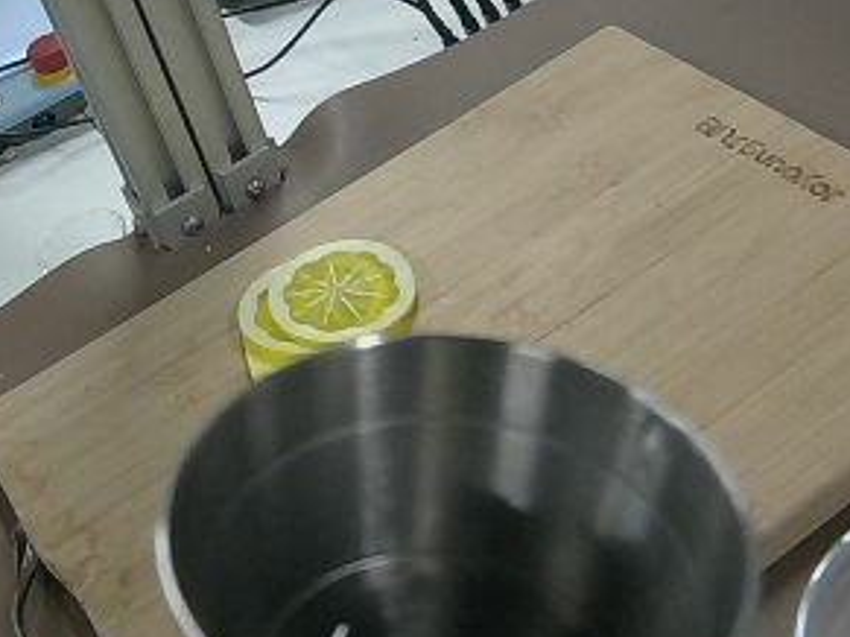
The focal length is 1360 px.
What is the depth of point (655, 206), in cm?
51.8
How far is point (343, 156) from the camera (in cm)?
61.3
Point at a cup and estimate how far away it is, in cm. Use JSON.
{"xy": [457, 571], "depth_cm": 19.4}
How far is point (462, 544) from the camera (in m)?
0.194
